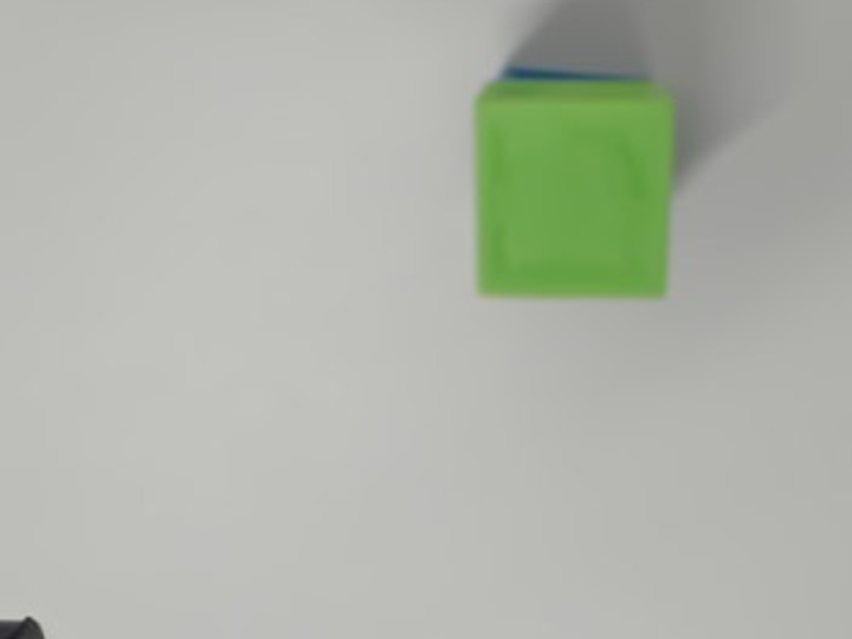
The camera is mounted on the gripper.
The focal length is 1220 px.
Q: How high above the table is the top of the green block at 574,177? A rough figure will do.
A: 10 cm.
